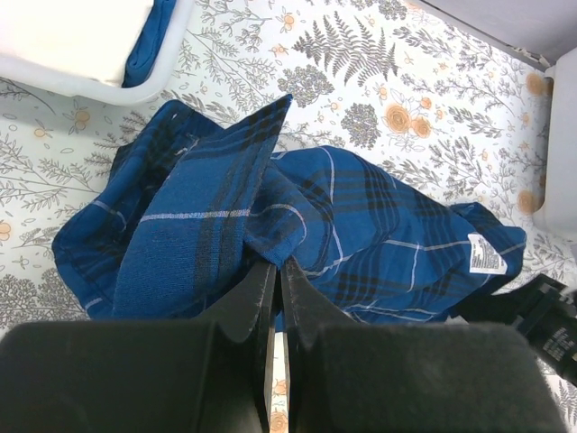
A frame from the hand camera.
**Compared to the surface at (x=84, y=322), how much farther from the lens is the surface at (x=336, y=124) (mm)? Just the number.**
419

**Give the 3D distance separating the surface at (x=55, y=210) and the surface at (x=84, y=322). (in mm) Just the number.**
370

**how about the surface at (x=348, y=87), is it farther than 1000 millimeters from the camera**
No.

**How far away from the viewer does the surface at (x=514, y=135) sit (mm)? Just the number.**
555

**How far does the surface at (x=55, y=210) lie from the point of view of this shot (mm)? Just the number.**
343

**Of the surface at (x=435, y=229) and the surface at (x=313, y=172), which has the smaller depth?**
surface at (x=313, y=172)

